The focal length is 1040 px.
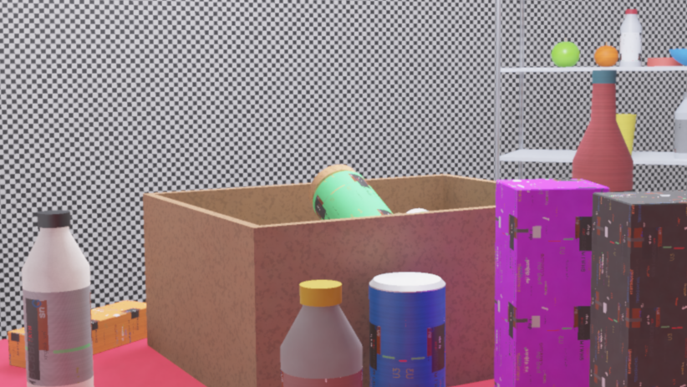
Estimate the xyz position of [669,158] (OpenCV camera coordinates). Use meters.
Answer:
(0.854, -0.092, 2.723)

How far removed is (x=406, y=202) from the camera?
129.9 cm

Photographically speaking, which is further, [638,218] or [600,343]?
[600,343]

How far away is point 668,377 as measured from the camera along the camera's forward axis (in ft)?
2.135

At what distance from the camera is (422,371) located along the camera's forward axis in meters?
0.880

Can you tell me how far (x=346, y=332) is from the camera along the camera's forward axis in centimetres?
73.6

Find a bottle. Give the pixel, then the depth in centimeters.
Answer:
(321, 349), 72.2 centimeters

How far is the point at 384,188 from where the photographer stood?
1.281 meters

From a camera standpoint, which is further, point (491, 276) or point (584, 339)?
point (491, 276)

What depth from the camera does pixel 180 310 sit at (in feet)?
3.470

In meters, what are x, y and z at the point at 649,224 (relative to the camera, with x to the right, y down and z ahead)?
(0.188, 0.019, 0.638)

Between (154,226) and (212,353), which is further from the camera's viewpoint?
(154,226)

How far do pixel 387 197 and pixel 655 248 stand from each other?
66.0cm

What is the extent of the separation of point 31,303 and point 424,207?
533mm

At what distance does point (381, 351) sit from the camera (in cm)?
88.6

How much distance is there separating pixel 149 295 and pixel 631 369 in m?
0.636

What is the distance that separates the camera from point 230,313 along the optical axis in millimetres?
941

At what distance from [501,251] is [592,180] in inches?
20.08
